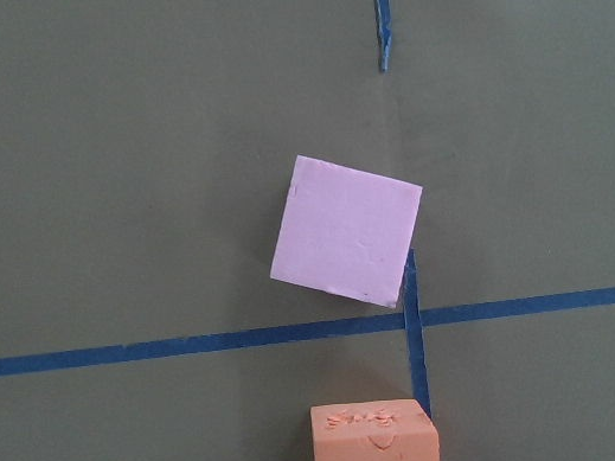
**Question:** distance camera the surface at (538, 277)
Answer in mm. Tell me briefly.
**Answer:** The camera is separated from the surface at (538, 277) by 325 millimetres.

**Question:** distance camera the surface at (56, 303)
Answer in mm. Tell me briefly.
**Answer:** The camera is separated from the surface at (56, 303) by 318 millimetres.

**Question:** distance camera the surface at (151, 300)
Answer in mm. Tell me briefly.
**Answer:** The camera is separated from the surface at (151, 300) by 319 millimetres.

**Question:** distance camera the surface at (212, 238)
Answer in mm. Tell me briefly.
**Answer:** The camera is separated from the surface at (212, 238) by 320 millimetres.

